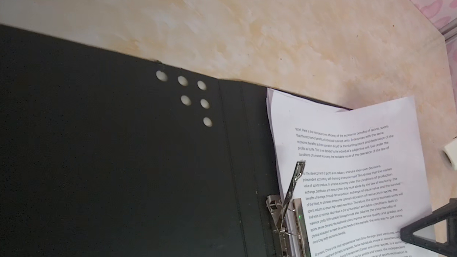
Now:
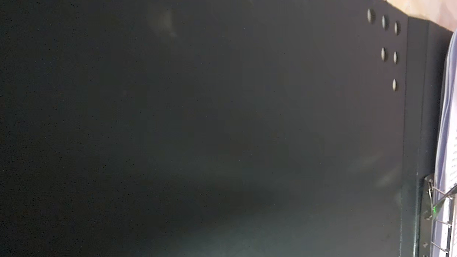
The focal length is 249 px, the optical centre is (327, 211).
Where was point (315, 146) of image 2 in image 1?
[212, 131]
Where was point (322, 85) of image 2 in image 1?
[207, 99]
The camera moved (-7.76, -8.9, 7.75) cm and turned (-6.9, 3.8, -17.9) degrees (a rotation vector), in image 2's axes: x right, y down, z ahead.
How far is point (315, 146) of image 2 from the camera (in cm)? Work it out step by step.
In image 1: (212, 131)
Lens distortion: small, but non-square pixels can throw off triangulation
Depth by eye ≈ 12.0 cm
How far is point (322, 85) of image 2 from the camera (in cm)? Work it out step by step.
In image 1: (207, 99)
Lens distortion: small, but non-square pixels can throw off triangulation
Depth by eye ≈ 11.7 cm
